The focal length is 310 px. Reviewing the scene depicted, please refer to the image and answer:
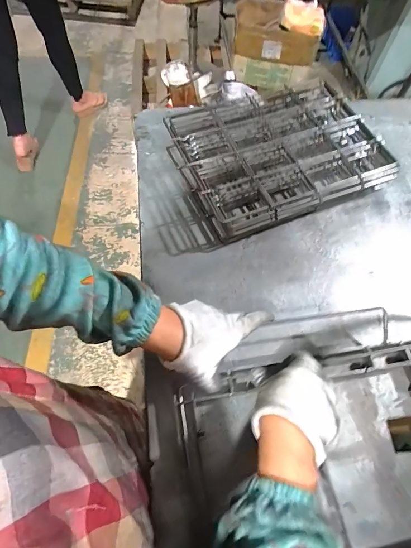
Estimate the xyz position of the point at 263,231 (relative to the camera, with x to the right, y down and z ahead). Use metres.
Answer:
(0.093, -0.068, 0.500)

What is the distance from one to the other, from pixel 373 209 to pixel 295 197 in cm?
17.2

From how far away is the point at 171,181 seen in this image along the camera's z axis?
0.54m

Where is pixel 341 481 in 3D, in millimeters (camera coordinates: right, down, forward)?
(153, 234, 354)

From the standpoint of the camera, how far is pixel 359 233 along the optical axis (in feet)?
1.68

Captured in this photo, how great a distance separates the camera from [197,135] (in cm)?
50.8

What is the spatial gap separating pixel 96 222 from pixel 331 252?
1311 millimetres

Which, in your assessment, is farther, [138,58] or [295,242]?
[138,58]

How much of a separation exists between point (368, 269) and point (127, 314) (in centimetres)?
37.5

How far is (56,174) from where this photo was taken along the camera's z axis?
1710 mm

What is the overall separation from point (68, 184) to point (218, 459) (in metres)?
1.73

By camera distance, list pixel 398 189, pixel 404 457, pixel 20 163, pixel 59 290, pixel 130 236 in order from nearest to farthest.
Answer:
pixel 59 290
pixel 404 457
pixel 398 189
pixel 130 236
pixel 20 163

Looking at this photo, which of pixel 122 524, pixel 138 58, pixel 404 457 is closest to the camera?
pixel 122 524

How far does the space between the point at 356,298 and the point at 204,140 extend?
0.34 m

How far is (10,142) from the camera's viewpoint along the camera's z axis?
1.66 meters

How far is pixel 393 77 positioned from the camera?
1.84m

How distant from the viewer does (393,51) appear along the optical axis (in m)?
1.74

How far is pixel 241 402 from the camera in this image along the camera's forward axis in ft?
1.25

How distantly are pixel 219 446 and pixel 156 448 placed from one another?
0.07 metres

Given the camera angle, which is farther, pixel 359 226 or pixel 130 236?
pixel 130 236

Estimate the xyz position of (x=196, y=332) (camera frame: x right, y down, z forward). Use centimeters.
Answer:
(-0.9, 6.0, 32.2)

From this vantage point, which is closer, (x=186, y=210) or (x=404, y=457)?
(x=404, y=457)

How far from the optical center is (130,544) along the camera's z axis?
227 millimetres
